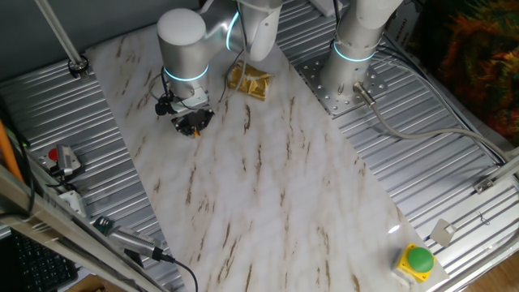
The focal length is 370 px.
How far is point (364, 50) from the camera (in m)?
1.05
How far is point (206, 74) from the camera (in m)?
0.87
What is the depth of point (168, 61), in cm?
79.0
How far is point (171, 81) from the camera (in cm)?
85.5
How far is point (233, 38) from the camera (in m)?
0.81
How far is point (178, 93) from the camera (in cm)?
88.2
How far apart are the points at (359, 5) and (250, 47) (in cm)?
31.2
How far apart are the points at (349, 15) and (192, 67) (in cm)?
45.6
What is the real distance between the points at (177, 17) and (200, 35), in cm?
5.7
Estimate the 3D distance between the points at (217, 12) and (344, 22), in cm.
39.8
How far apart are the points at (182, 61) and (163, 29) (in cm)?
8.1
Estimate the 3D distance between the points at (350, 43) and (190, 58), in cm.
48.7
